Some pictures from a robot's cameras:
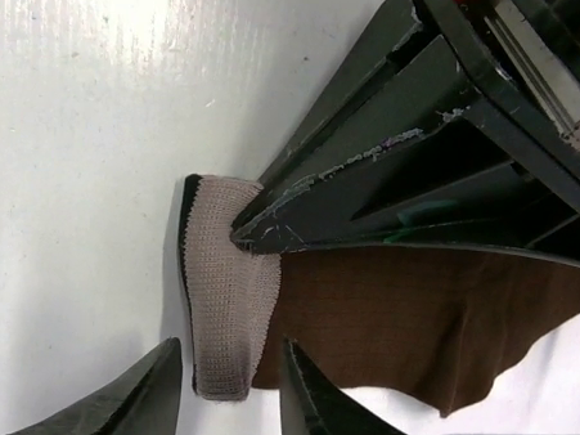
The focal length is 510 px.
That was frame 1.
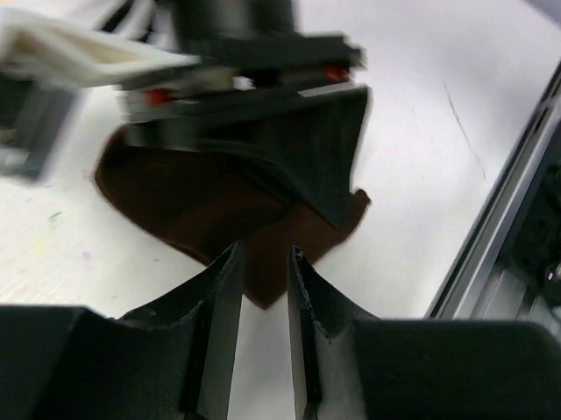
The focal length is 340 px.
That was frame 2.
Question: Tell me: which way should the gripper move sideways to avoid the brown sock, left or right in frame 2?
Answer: right

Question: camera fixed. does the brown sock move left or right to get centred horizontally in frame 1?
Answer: left

